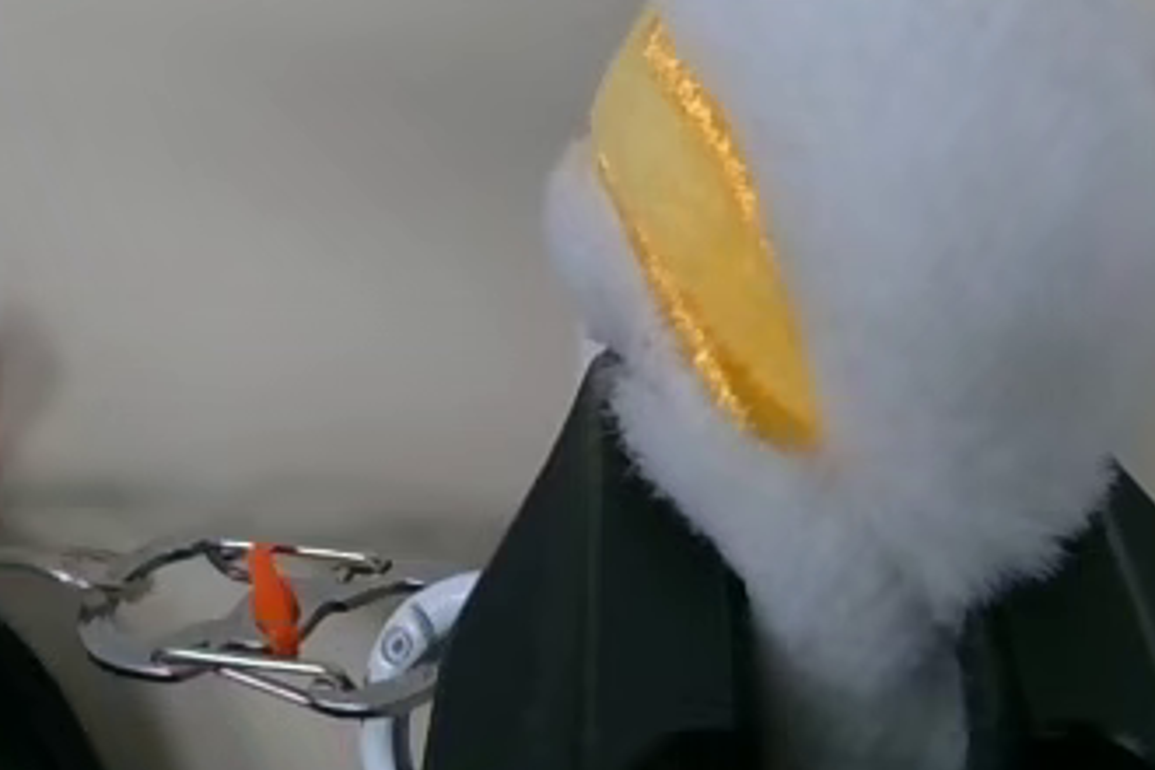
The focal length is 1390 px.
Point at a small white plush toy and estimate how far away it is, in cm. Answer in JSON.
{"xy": [866, 211], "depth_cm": 6.5}
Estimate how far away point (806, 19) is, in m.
0.070
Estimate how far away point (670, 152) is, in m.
0.072
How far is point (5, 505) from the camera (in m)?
0.150
